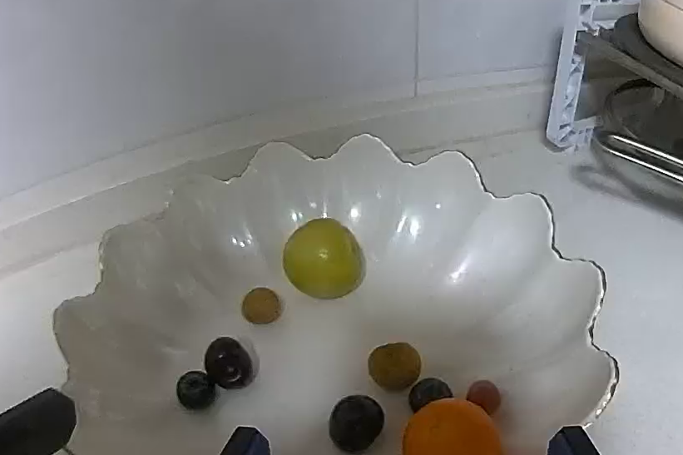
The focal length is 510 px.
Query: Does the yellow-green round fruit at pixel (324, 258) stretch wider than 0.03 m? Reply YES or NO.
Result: YES
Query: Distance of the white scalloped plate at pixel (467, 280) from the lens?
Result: About 0.309 m
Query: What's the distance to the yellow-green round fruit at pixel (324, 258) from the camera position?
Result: About 0.285 m
